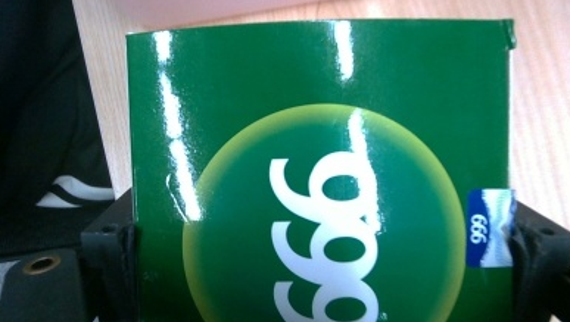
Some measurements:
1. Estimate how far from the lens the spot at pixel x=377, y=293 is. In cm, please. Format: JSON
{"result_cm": 6.6}
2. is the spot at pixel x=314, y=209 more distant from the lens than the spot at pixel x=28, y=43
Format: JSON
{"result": false}
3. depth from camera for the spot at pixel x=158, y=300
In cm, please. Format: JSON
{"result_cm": 6.8}
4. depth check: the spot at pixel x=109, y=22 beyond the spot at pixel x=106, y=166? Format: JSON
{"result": false}
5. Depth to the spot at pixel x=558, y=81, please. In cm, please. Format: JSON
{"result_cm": 18.9}
